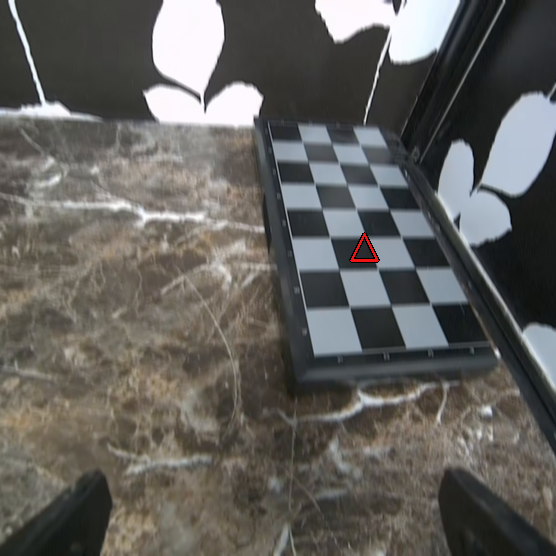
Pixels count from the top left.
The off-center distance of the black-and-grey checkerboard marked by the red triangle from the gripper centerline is 7.5 cm to the right.
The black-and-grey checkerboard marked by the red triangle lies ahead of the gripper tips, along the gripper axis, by 19.6 cm.
